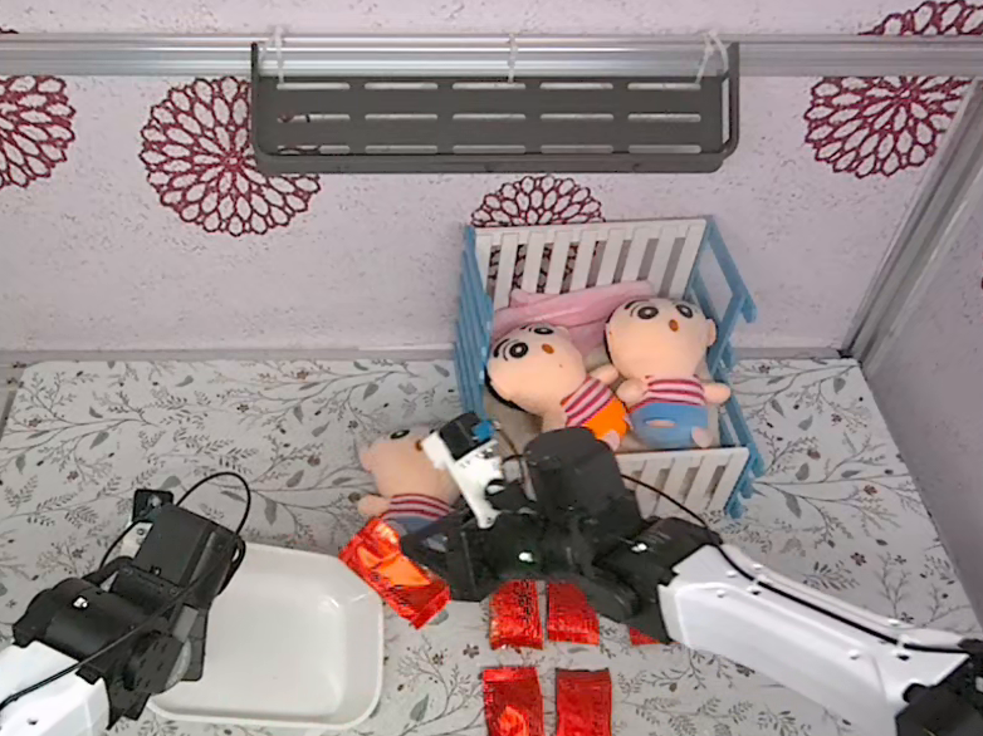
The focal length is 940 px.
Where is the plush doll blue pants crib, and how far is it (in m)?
(664, 343), 1.027 m
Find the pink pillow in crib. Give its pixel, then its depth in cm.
(581, 312), 113.6 cm
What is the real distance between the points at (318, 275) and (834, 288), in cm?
66.7
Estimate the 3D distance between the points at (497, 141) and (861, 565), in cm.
61.5
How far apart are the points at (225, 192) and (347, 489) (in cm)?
37.7
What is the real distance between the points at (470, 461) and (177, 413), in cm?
52.6
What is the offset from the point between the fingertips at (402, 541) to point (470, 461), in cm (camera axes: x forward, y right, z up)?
-7.7, 5.4, 7.5
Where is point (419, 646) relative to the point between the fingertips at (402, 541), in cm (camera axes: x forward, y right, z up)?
12.5, 2.1, -12.2
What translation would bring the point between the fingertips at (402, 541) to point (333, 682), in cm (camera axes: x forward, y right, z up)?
9.1, -6.7, -15.1
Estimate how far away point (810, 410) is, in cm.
118.8
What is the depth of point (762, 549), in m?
1.054
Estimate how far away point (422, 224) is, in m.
1.138
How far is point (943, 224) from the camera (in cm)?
109.2
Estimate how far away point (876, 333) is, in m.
1.234
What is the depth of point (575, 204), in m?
1.125
